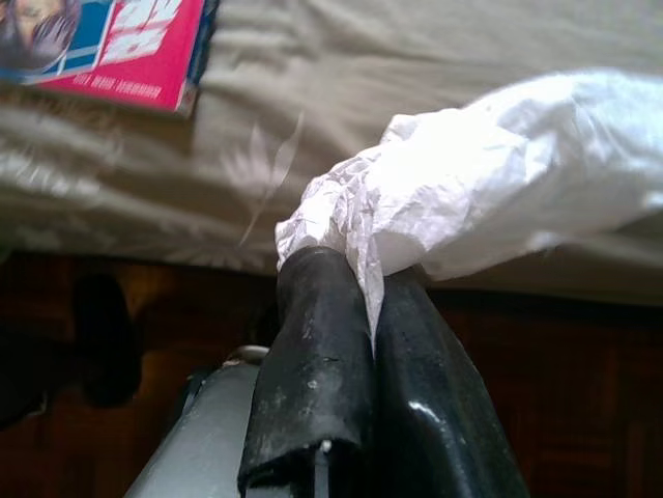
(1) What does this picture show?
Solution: A black-fingered gripper holds a crumpled, thin white item by a beige fabric-covered surface, with a pink and blue book or magazine in the top left corner.
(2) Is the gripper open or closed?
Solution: The gripper is closed, with its fingers pinching the white material.
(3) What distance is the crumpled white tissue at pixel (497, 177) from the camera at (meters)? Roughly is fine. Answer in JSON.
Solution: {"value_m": 0.08}
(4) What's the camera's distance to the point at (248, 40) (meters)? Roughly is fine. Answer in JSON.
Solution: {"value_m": 0.24}
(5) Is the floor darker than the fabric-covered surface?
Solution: Yes, it is darker.
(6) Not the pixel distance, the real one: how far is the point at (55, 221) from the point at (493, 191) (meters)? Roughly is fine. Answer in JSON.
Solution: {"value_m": 0.27}
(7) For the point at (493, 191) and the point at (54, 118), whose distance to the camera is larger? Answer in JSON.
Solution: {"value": "point at (54, 118)"}
